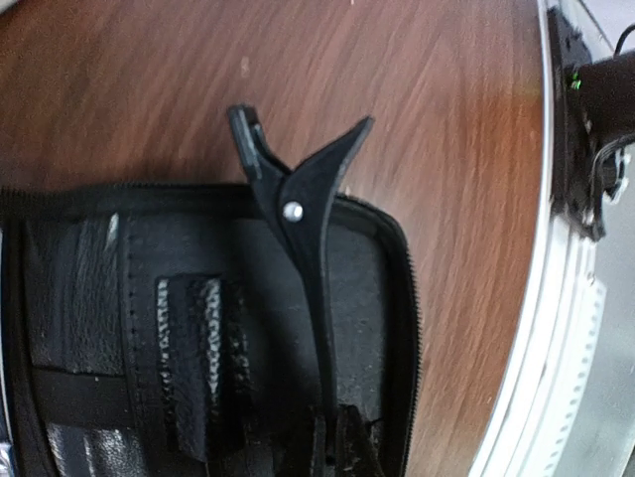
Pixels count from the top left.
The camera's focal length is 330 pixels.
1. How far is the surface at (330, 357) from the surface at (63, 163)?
3.7 inches
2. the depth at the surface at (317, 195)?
2.2 inches
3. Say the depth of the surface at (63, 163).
3.0 inches
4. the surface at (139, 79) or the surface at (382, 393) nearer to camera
the surface at (139, 79)
